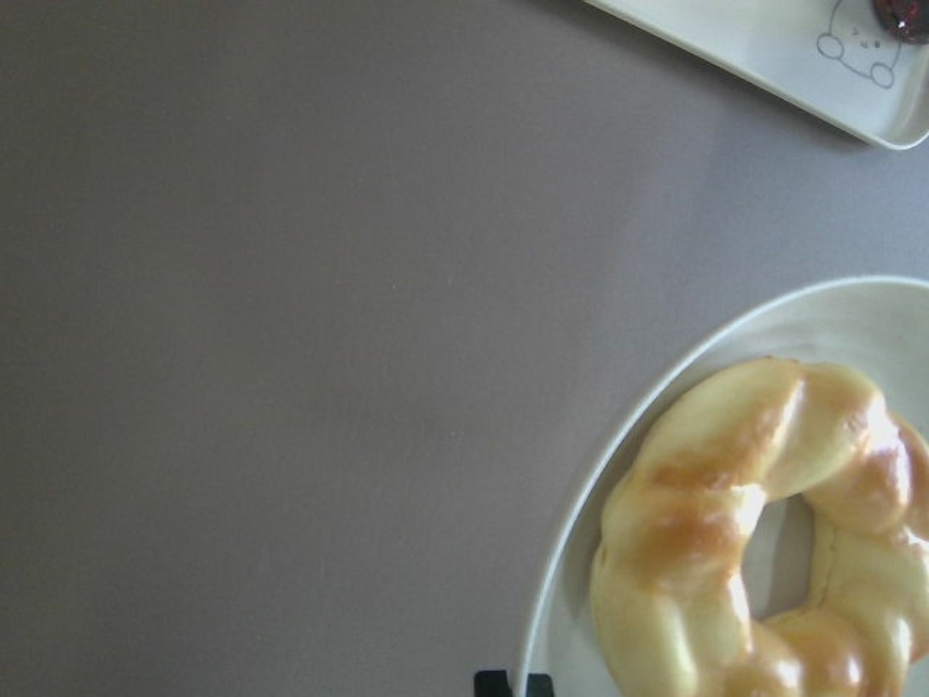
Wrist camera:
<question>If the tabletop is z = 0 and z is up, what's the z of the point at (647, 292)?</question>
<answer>About 0.000 metres</answer>
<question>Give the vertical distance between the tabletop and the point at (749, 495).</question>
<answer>About 0.184 metres</answer>
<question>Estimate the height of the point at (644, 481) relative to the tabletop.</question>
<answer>About 0.172 metres</answer>
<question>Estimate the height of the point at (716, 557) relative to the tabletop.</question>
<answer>About 0.187 metres</answer>
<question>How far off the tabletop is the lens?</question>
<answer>About 0.305 metres</answer>
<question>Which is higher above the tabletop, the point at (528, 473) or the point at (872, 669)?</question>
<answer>The point at (872, 669)</answer>
